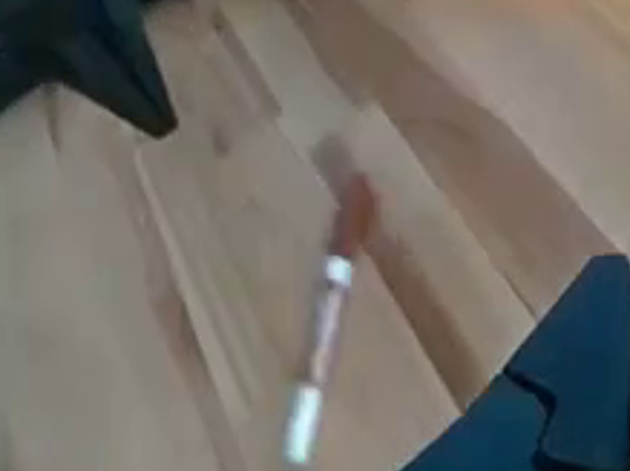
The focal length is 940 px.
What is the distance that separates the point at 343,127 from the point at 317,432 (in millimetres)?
162

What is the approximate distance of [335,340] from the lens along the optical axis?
42.1 centimetres

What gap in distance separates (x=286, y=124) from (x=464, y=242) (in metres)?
0.148

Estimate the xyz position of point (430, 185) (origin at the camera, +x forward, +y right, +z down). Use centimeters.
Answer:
(43.7, 5.4, -2.3)

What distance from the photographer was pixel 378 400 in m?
0.392

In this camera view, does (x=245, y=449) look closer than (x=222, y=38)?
Yes

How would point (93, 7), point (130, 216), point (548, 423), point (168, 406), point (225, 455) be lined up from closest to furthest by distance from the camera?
1. point (548, 423)
2. point (93, 7)
3. point (225, 455)
4. point (168, 406)
5. point (130, 216)

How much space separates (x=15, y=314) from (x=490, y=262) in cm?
27.5

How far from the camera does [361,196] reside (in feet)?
1.504

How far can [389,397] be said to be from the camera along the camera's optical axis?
38.9 cm

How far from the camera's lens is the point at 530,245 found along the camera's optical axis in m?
0.388

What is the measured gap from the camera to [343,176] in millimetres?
472

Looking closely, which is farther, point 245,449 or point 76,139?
point 76,139

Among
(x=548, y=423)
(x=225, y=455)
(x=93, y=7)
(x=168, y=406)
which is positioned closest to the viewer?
(x=548, y=423)

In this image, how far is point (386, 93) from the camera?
488 mm

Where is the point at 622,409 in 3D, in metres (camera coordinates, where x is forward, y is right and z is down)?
(0.067, 0.022, 0.013)

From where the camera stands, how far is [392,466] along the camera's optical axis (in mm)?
373

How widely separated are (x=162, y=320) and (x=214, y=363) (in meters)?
0.046

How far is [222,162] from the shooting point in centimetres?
52.9

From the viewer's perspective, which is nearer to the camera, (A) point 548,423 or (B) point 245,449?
(A) point 548,423

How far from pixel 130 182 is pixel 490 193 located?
23.1 centimetres

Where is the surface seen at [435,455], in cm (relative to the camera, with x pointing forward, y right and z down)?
(6.4, 0.8, 1.5)
